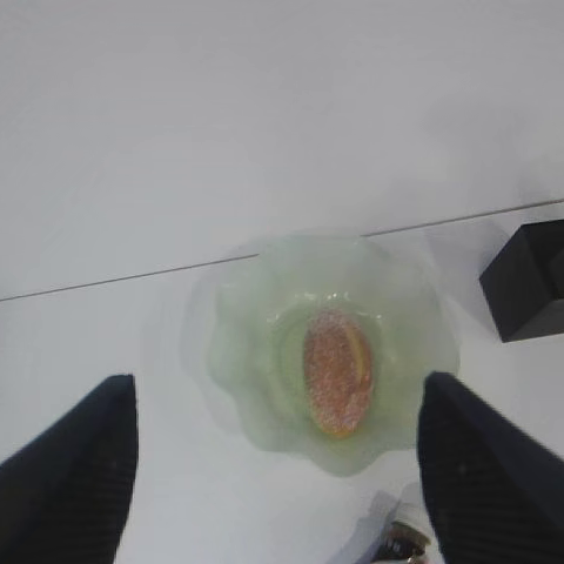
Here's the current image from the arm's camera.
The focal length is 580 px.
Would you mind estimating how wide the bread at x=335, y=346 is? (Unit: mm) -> Best guess: 57 millimetres.
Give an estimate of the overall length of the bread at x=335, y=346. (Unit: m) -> close to 0.110 metres
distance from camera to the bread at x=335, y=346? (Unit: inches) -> Looks like 19.4 inches.
